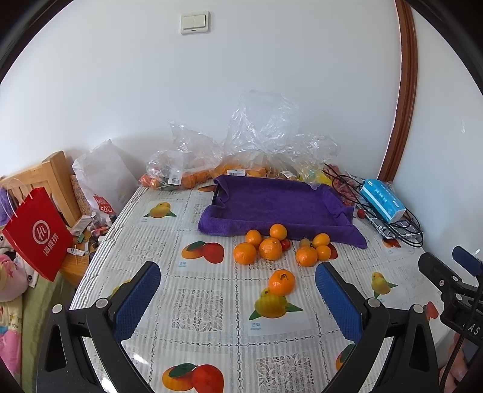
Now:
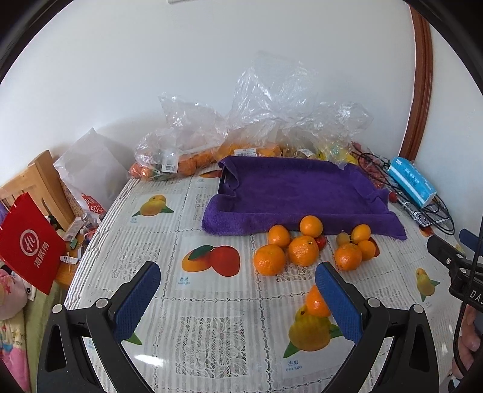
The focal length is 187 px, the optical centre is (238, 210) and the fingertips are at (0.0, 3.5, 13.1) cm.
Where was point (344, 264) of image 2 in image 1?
[302, 261]
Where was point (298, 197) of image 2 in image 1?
[275, 210]
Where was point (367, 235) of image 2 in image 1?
[326, 242]
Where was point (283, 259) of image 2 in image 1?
[254, 253]
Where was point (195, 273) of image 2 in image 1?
[191, 260]
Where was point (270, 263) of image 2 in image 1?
[244, 254]
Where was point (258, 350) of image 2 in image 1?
[232, 313]
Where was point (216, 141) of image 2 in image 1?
[213, 163]
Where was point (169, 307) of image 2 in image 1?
[170, 282]
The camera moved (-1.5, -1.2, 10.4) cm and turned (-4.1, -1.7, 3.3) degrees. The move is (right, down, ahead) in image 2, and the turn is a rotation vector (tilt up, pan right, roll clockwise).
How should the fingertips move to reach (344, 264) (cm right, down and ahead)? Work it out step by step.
Same point in image 1: (302, 261)
Lens distortion: too large to triangulate
Depth ≈ 22.1 cm
Right of the camera ≈ 14.7 cm
Down from the camera ≈ 7.6 cm
Offset = (right, down, depth) − fingertips = (14.7, 7.6, 22.1) − (0.0, 3.5, 13.1) = (14.7, 4.1, 9.0) cm
Between the fingers? no
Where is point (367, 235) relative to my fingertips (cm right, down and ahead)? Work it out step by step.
Same point in image 1: (326, 242)
Lens distortion: too large to triangulate
Depth ≈ 25.0 cm
Right of the camera ≈ 21.1 cm
Down from the camera ≈ 4.2 cm
Offset = (right, down, depth) − fingertips = (21.1, 4.2, 25.0) − (0.0, 3.5, 13.1) = (21.1, 0.7, 11.9) cm
Between the fingers? no
